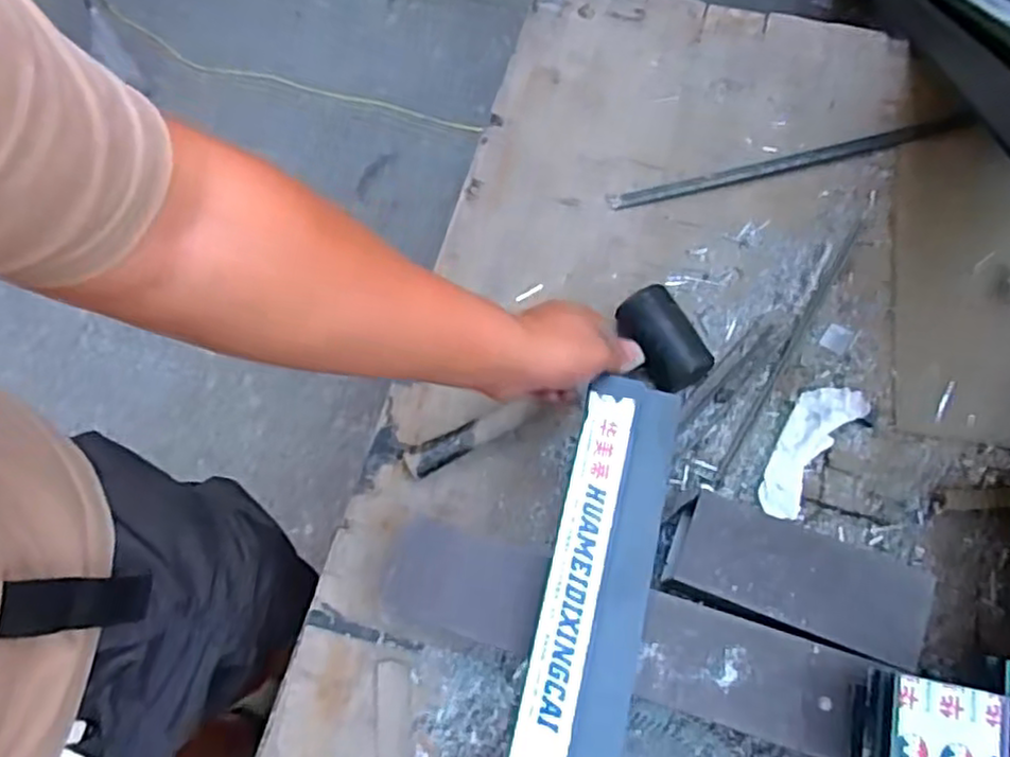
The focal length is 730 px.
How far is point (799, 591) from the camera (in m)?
0.584
